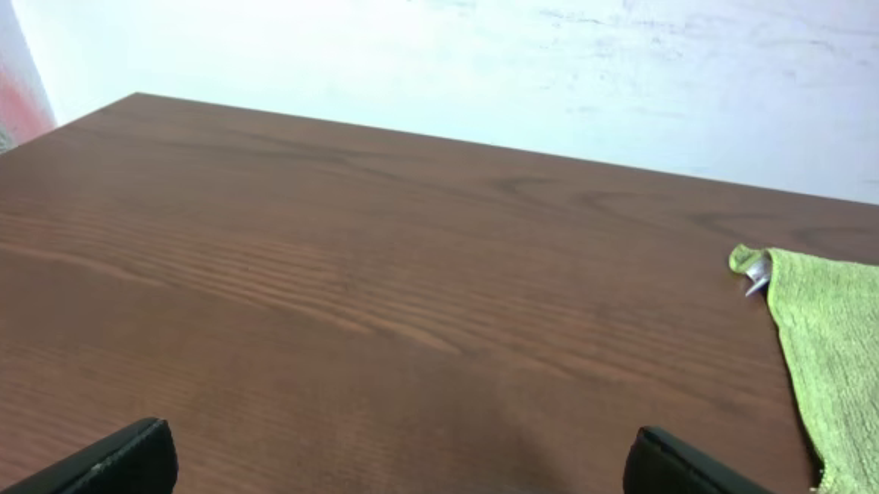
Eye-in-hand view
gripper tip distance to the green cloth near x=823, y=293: 429 millimeters.
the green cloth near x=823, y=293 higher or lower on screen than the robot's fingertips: Higher.
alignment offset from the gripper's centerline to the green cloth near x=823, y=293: Right by 326 millimeters, down by 105 millimeters.
